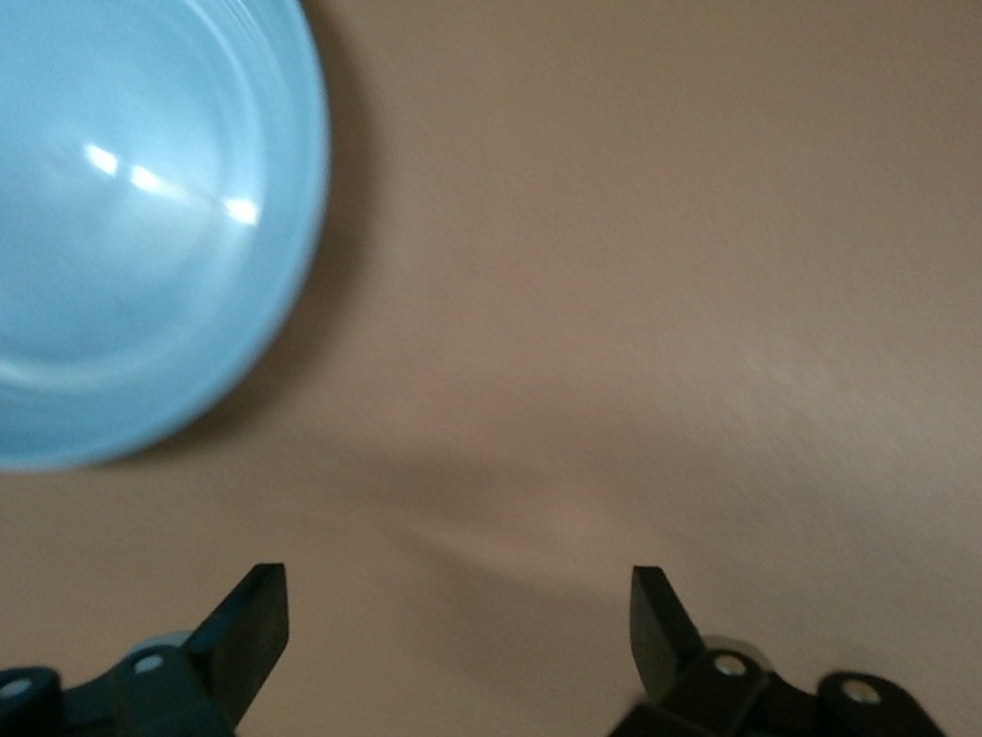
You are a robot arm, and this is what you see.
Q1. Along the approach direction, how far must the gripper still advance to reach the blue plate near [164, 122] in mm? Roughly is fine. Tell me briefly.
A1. Around 44 millimetres to go.

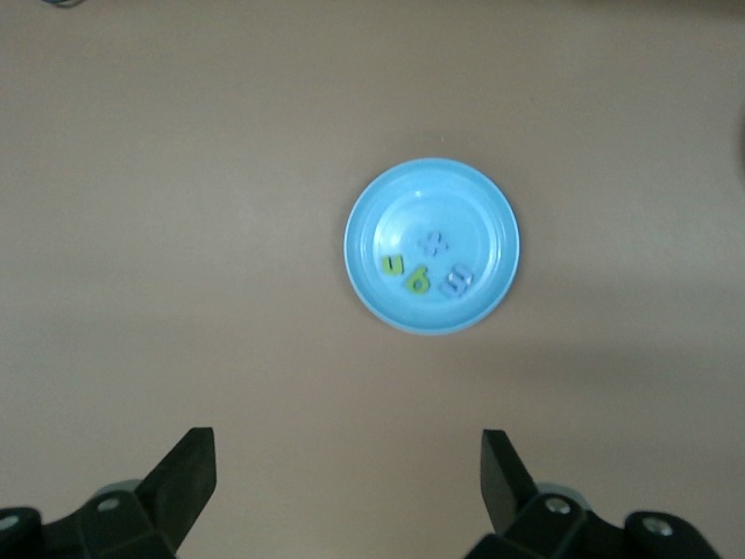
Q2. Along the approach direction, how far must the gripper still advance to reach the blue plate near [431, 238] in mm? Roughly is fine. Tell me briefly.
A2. Around 379 millimetres to go.

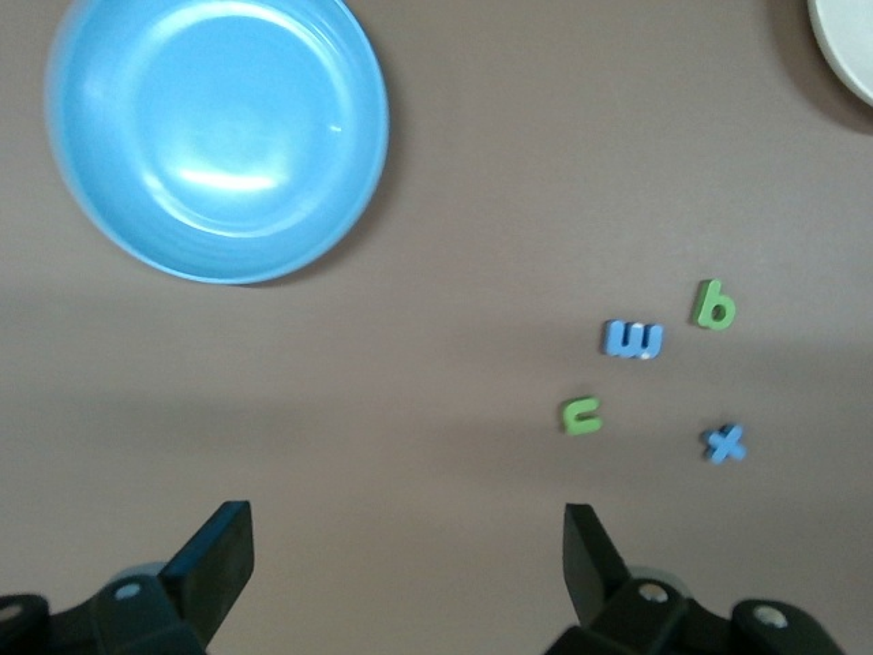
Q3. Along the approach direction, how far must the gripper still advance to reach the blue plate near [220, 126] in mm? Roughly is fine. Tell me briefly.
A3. Around 187 millimetres to go.

